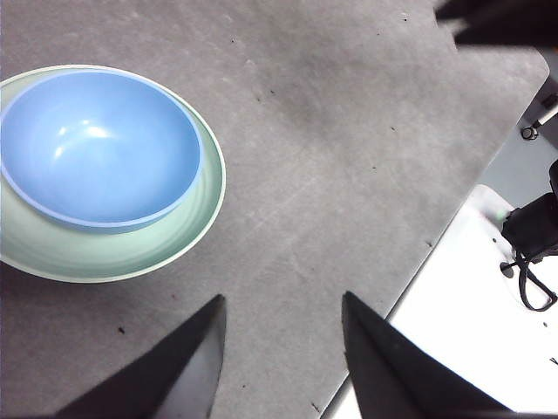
Compute the distance along the gripper's forward axis from the finger tips to the blue bowl located at <101, 150>. [centimetres]
Roughly 21.3 centimetres.
The gripper must shift which way to line up with the green plate located at <37, 246>, left or right?
Going by the photo, left.
Give the up/down error between the gripper's forward axis and the blue bowl located at <101, 150>, measured in the wrist camera view. [centimetres]
Go 0.3 centimetres up.
Relative to the gripper, is the blue bowl located at <101, 150> on the left? Reply YES or NO.
YES
Ignoring left-right and up-down, how far ahead of the fingers along the tool axis is the green plate located at <37, 246>? [centimetres]
That'd be 13.5 centimetres.
